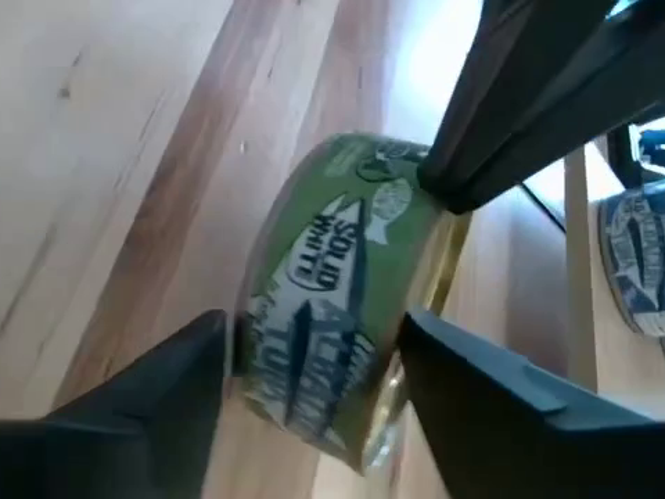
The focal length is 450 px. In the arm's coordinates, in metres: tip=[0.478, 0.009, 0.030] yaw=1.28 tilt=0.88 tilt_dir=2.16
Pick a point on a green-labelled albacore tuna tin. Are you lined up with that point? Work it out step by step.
Green-labelled albacore tuna tin: pixel (355, 216)
Going straight down, the gripper lands at: (319, 325)
Gap right in the image ≈ -0.013 m, after correcting for the viewing angle (in raw pixels, the point is right of the landing spot)
Gap up in the image ≈ 0.018 m
Image right, in the arm's axes = (cos(yaw), sin(yaw)) = (cos(1.28), sin(1.28)) = (0.287, 0.958)
Image up, in the arm's axes = (-sin(yaw), cos(yaw)) = (-0.958, 0.287)
Move = gap right × image right + gap up × image up = -0.013 × (0.287, 0.958) + 0.018 × (-0.958, 0.287) = (-0.021, -0.007) m
Goal = tip + move = (0.478, 0.009) + (-0.021, -0.007) = (0.457, 0.002) m
Length of the move = √((-0.021)² + (-0.007)²) = 0.022 m
Lined up (within 0.02 m)? 0.022 ≥ 0.02, so no
